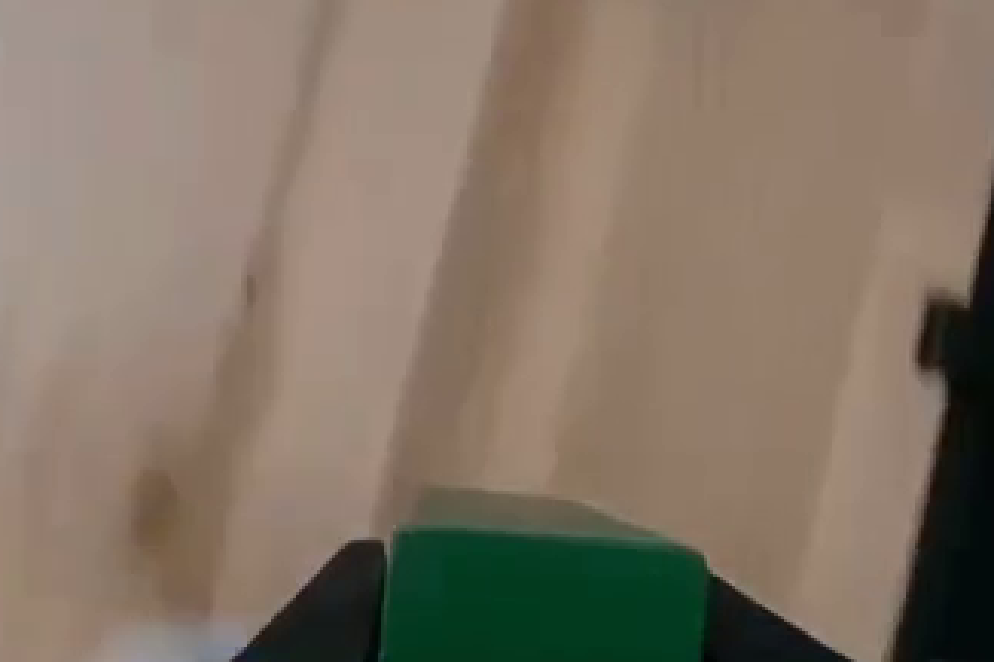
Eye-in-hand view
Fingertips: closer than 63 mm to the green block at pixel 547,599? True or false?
True

